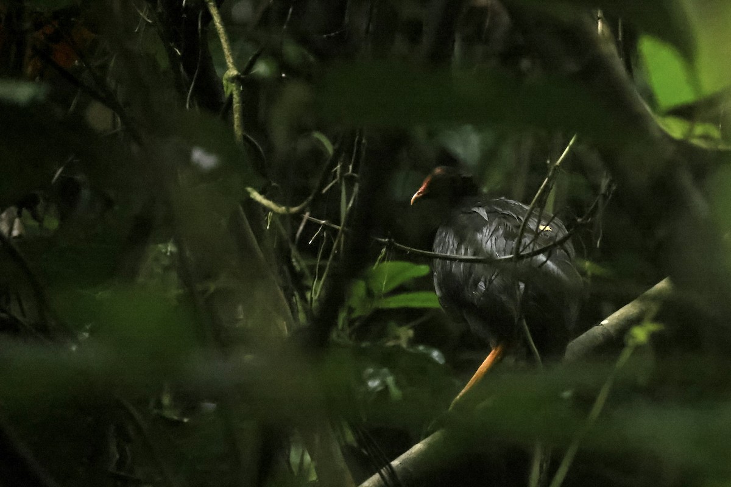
the thin twig located at (x=540, y=195) range from camera ... 41.0 inches
measured depth of the spot at (x=536, y=105) ... 24.7 inches
the spot at (x=307, y=388) range from camera ... 26.0 inches
viewer distance to the spot at (x=218, y=153) ... 27.8 inches
